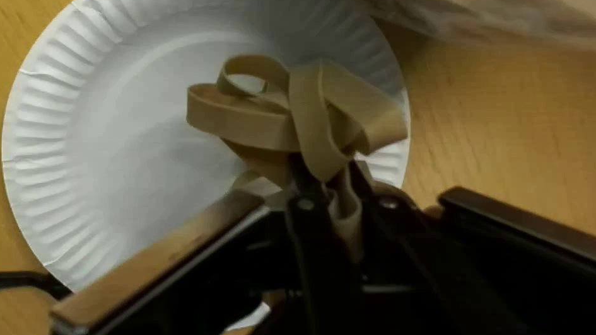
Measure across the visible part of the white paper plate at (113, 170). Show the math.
Actual size ~ 20.7 cm
Edges: (4, 178), (352, 1)
Size in the image = sqrt((352 - 4)**2 + (178 - 1)**2) = 390 px
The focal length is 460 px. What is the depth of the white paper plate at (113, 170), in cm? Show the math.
Distance from the camera = focal length * actual size / size in the image = 460 * 20.7 / 390 = 24.4 cm
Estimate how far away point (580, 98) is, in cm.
29.8
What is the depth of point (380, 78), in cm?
26.1
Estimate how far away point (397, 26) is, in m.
0.26
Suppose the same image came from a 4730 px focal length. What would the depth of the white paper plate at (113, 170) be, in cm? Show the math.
Distance from the camera = focal length * actual size / size in the image = 4730 * 20.7 / 390 = 251.1 cm
